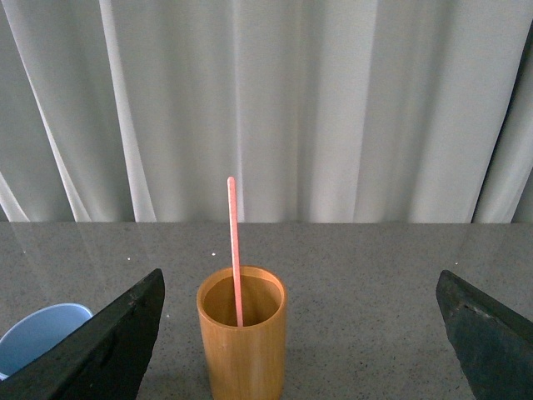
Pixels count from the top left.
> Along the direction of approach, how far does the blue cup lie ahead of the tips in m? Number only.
0.135
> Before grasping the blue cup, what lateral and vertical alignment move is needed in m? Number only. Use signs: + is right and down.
[-0.230, 0.196]
